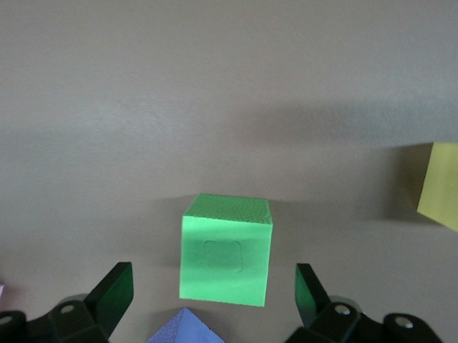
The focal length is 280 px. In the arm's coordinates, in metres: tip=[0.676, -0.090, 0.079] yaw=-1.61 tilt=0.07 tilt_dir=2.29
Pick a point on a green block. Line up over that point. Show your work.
Green block: at (226, 232)
Spot straight below the gripper: (217, 260)
Gap right in the image ≈ 0.006 m
Gap up in the image ≈ 0.020 m
Image right, in the arm's axes = (cos(yaw), sin(yaw)) = (cos(-1.61), sin(-1.61)) = (-0.039, -0.999)
Image up, in the arm's axes = (-sin(yaw), cos(yaw)) = (0.999, -0.039)
Move = gap right × image right + gap up × image up = 0.006 × (-0.039, -0.999) + 0.020 × (0.999, -0.039) = (0.020, -0.007) m
New position = tip + move = (0.676, -0.090) + (0.020, -0.007) = (0.696, -0.097) m
Distance to move = √(0.020² + (-0.007)²) = 0.021 m
Lined up already (within 0.02 m)? 0.021 ≥ 0.02, so no
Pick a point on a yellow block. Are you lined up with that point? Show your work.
Yellow block: at (438, 204)
Spot straight below the gripper: (217, 260)
Gap right in the image ≈ 0.168 m
Gap up in the image ≈ 0.029 m
Image right, in the arm's axes = (cos(yaw), sin(yaw)) = (cos(-1.61), sin(-1.61)) = (-0.039, -0.999)
Image up, in the arm's axes = (-sin(yaw), cos(yaw)) = (0.999, -0.039)
Move = gap right × image right + gap up × image up = 0.168 × (-0.039, -0.999) + 0.029 × (0.999, -0.039) = (0.022, -0.169) m
New position = tip + move = (0.676, -0.090) + (0.022, -0.169) = (0.698, -0.259) m
Distance to move = √(0.022² + (-0.169)²) = 0.170 m
Lined up (within 0.02 m)? 0.170 ≥ 0.02, so no
